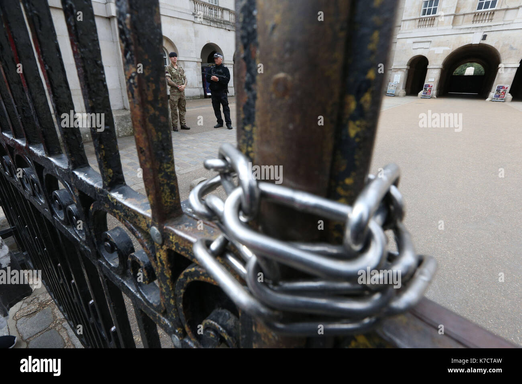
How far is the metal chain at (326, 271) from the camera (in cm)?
32.0
